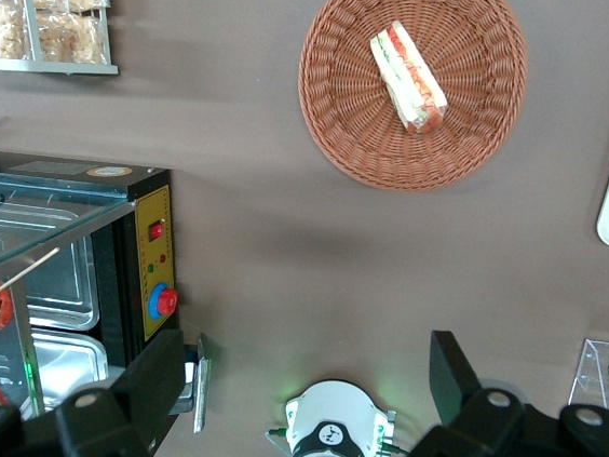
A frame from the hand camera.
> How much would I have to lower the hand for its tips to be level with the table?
approx. 486 millimetres
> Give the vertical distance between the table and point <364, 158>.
approx. 25 millimetres
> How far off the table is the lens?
approx. 626 millimetres
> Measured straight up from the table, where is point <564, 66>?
approx. 0 millimetres
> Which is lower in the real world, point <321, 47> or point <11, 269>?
point <321, 47>
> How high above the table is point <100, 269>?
approx. 132 millimetres
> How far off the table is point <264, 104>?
approx. 0 millimetres
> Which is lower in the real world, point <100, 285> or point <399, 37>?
point <399, 37>
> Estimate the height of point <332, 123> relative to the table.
approx. 23 millimetres
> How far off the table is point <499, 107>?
approx. 36 millimetres
